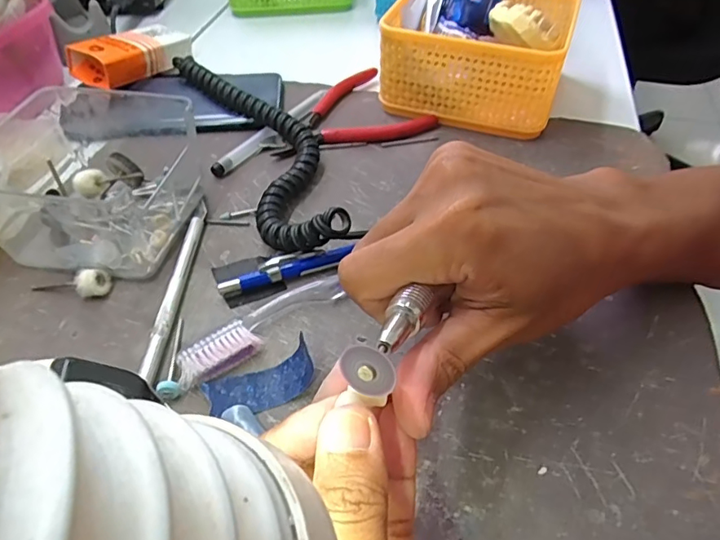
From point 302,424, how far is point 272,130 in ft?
0.874

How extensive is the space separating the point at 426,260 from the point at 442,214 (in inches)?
0.65

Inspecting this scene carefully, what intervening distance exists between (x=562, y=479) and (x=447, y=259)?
0.111 m

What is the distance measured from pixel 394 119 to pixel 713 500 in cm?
31.3

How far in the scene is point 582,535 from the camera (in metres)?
0.195

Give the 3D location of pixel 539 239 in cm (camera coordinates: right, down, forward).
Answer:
(6.3, -1.1, 18.1)

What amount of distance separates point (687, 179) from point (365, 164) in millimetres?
193

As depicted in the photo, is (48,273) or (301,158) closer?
(48,273)

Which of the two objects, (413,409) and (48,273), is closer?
(413,409)

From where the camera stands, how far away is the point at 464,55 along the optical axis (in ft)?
1.149

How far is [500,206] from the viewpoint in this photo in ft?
0.589

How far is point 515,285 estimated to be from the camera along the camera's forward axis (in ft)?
0.584

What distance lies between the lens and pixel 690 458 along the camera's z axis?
214mm

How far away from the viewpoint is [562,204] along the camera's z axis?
198 millimetres

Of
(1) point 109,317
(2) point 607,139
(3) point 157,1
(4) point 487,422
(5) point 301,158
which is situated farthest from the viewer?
(3) point 157,1

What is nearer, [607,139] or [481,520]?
[481,520]

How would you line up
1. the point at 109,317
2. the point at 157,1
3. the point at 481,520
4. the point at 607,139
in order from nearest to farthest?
1. the point at 481,520
2. the point at 109,317
3. the point at 607,139
4. the point at 157,1

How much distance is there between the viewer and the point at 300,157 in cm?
33.8

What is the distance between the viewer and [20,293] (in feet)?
0.929

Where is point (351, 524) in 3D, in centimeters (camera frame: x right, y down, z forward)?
(-0.2, 6.5, 13.0)

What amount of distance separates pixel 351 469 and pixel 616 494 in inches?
5.10

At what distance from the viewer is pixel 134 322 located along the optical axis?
0.883ft

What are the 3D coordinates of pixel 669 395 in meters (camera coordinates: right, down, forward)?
(0.144, 0.058, 0.235)
